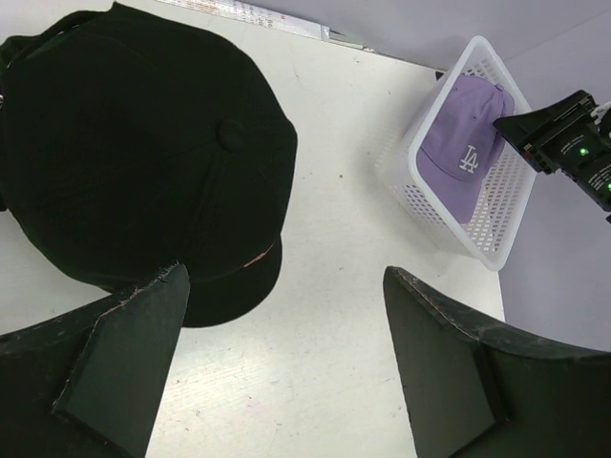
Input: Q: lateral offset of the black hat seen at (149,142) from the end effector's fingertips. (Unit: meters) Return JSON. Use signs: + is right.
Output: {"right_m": -0.068}
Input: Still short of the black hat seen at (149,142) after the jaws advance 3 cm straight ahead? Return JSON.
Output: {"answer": true}
